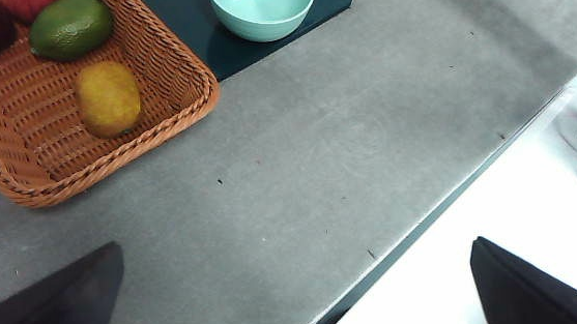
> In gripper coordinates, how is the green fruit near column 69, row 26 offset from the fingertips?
left: 22.0 centimetres, up: 1.4 centimetres, forward: 35.6 centimetres
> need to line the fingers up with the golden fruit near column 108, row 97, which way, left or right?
left
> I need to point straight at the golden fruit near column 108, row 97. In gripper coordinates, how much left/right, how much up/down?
left: 17.0 centimetres, down: 4.1 centimetres
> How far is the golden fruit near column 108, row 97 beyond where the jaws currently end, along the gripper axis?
29.9 centimetres
